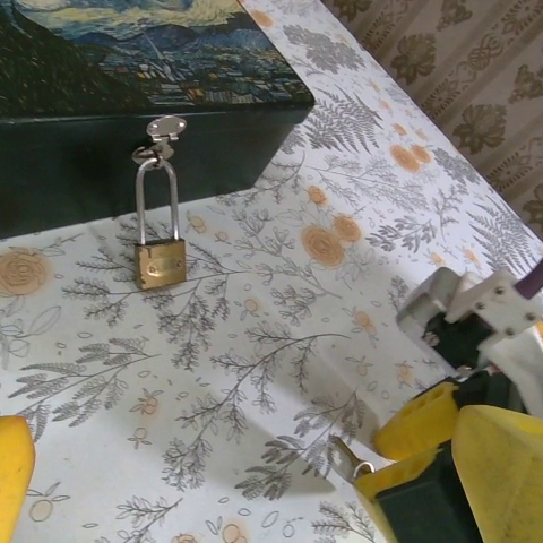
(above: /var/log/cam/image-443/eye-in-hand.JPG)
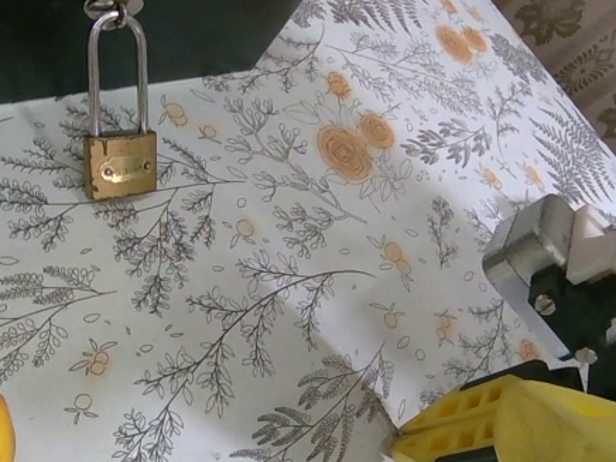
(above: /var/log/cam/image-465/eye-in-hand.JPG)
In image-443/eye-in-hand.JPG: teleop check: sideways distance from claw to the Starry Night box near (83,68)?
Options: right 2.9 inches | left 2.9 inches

left 2.9 inches

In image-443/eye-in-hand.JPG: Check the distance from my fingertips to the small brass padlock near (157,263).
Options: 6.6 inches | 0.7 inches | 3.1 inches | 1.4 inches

6.6 inches

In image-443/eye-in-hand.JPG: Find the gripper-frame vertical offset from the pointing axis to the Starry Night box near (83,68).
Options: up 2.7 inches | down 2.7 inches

up 2.7 inches

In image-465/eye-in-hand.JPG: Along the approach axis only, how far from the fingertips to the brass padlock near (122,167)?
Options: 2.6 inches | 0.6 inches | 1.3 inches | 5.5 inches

5.5 inches

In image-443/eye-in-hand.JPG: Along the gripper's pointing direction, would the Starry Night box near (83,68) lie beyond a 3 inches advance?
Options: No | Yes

Yes

